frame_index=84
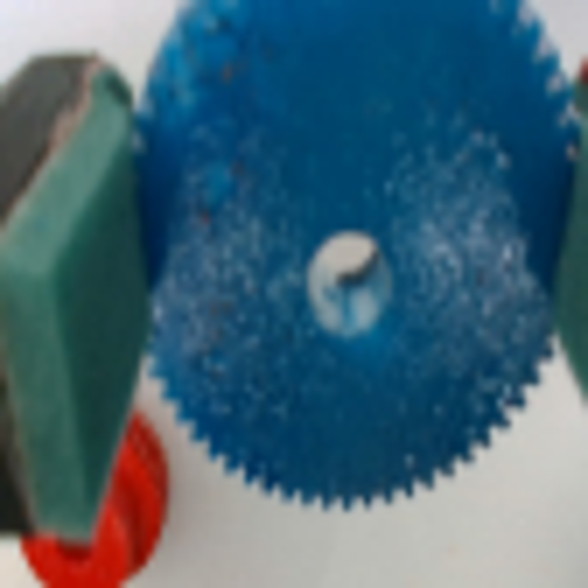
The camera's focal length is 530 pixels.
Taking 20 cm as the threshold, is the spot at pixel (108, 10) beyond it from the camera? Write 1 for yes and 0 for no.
1

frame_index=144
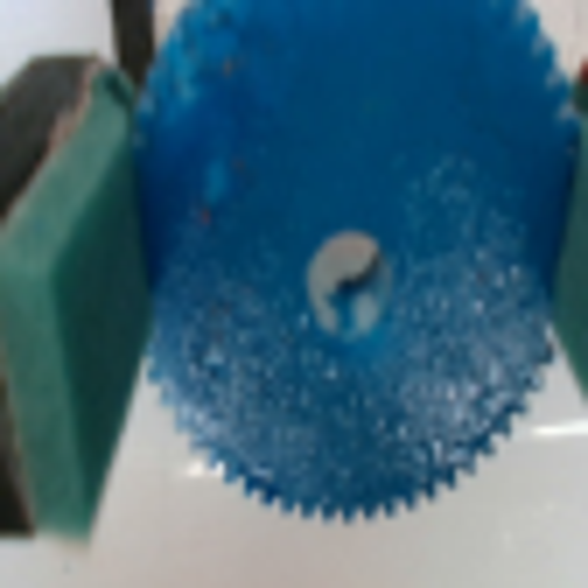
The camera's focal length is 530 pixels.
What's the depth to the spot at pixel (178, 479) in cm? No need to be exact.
35

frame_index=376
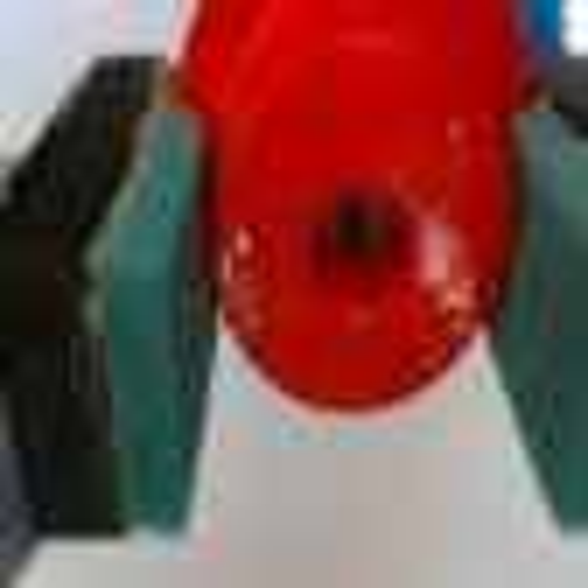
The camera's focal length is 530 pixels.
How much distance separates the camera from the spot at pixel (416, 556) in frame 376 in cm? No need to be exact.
43

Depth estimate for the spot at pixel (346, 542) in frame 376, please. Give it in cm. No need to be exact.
43

